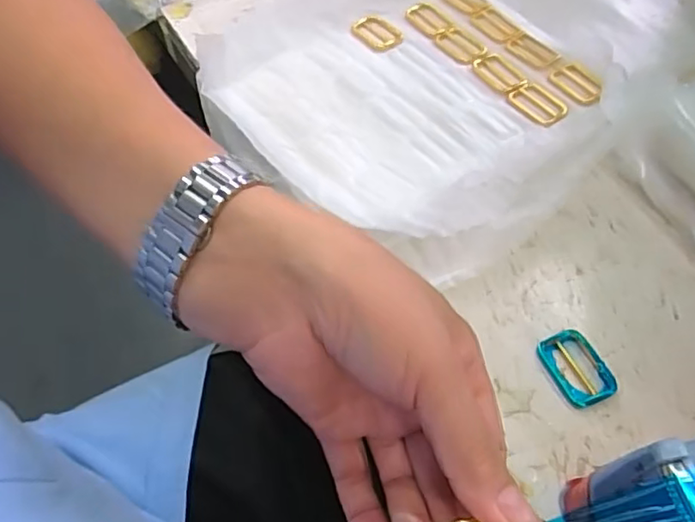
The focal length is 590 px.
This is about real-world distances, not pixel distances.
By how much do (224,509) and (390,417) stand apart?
0.180 m

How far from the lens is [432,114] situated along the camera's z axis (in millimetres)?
456

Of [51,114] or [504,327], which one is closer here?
[51,114]

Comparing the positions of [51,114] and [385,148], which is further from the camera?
[385,148]

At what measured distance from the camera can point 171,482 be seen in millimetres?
380

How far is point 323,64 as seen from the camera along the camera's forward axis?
1.618 ft

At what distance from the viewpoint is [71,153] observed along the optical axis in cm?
24.2

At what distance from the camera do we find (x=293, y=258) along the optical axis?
0.212 m

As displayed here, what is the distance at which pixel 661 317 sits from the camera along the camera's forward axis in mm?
360

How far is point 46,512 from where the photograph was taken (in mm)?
225

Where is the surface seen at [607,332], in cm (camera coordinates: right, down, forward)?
(15.7, 4.3, 35.5)

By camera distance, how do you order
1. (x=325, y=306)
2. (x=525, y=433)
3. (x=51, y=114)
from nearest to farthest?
(x=325, y=306) → (x=51, y=114) → (x=525, y=433)

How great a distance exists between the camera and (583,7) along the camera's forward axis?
55.5 cm

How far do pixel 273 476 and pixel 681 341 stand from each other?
0.271 meters

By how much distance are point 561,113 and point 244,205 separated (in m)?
0.332

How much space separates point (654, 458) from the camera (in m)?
0.227

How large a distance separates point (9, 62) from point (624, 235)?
1.205 ft

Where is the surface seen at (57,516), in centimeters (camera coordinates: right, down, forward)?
(-11.3, 10.0, 23.0)

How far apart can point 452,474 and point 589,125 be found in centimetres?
31.4

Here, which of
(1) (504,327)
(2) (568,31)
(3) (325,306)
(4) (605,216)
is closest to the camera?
(3) (325,306)

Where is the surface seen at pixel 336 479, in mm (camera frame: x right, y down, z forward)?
(-5, 106, 285)

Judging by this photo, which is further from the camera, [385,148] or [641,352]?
[385,148]

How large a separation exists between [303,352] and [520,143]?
0.934 feet
